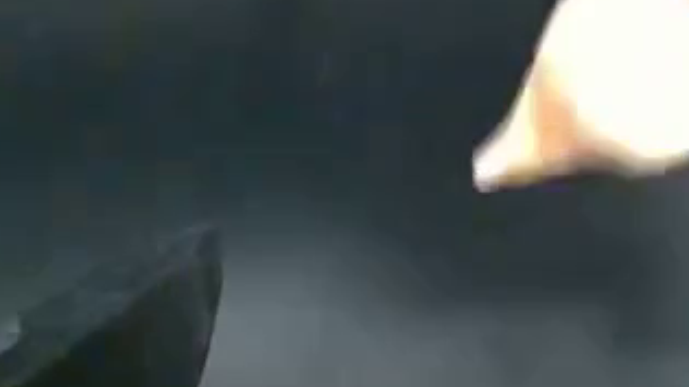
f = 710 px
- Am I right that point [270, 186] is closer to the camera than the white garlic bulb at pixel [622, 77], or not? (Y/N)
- N
